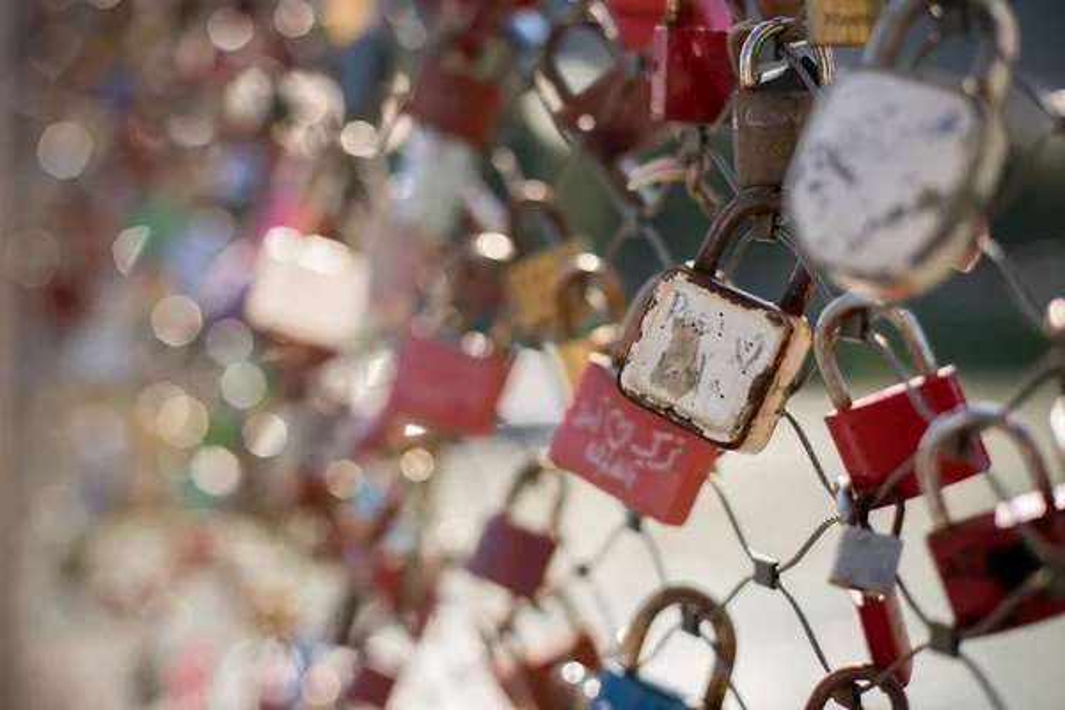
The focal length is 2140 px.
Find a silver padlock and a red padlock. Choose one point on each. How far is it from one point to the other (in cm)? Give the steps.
Silver padlock: pixel (867, 549), depth ≈ 57.5 cm
Red padlock: pixel (631, 442), depth ≈ 66.9 cm
Offset in the image plane ≈ 6.4 cm
Depth offset = 66.9 - 57.5 = 9.4 cm
Total distance = √(offset in the image plane² + depth offset²) = √(6.4² + 9.4²) = 11.4 cm
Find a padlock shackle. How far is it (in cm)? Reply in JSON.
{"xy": [971, 426], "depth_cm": 53.2}
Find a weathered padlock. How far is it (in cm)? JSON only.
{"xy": [719, 343], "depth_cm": 59.7}
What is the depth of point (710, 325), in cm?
59.9
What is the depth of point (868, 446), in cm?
58.6
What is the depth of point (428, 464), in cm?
98.9
